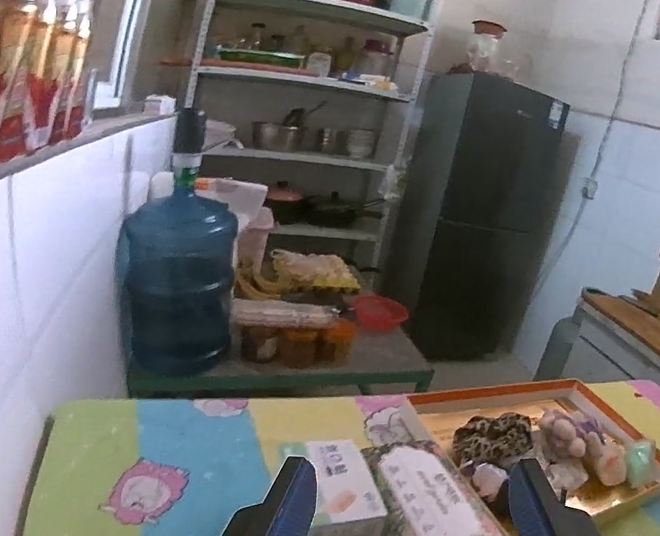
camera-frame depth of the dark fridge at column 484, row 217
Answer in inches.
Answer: 82.2
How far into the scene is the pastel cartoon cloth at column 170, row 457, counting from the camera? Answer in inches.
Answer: 15.6
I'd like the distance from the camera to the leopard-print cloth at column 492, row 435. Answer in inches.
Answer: 17.0
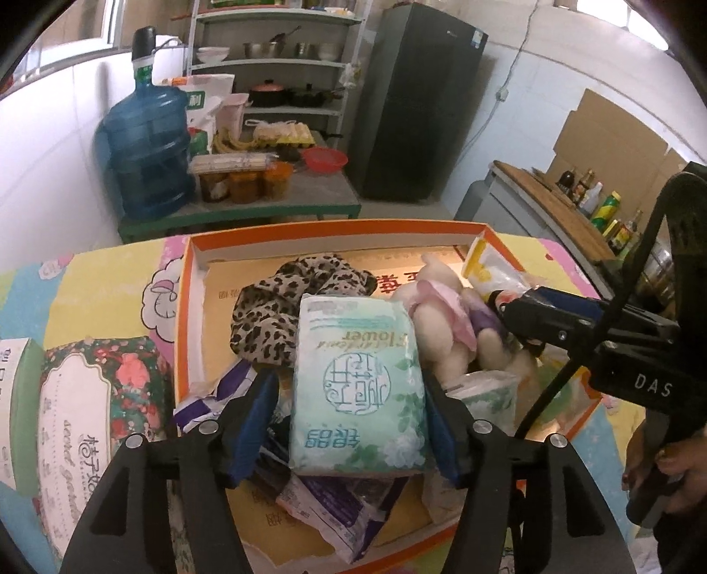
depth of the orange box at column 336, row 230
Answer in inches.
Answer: 8.7
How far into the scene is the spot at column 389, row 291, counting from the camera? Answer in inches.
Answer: 8.6
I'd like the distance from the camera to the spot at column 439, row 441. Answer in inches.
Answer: 3.2
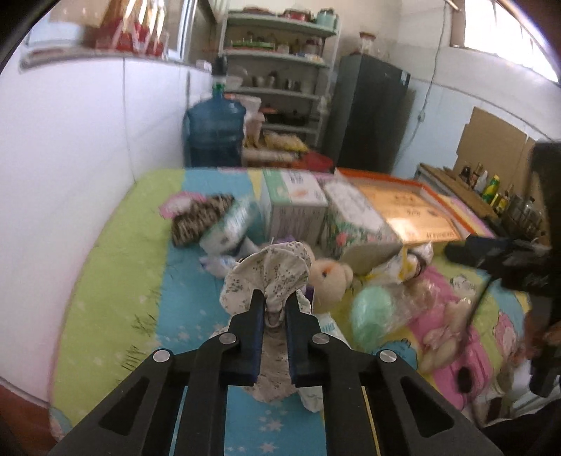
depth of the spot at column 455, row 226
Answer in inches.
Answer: 15.1
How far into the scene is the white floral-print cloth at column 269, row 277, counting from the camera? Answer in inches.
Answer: 4.5
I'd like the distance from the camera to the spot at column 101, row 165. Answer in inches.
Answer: 9.7
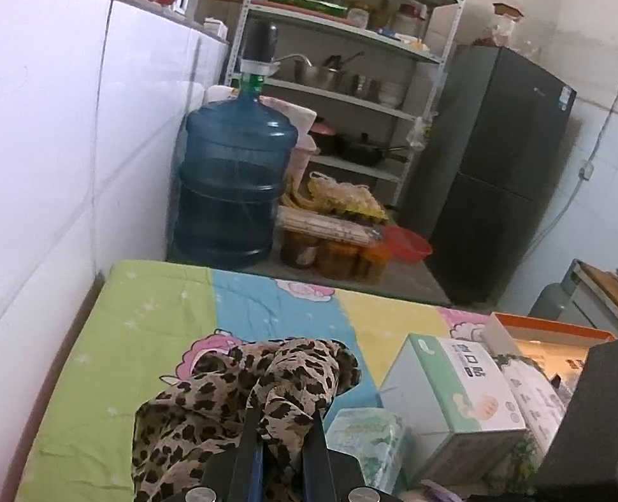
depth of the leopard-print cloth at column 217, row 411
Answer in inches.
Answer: 4.8
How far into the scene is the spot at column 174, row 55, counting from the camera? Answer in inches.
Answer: 22.0
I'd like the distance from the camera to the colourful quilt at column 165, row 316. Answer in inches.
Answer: 12.5
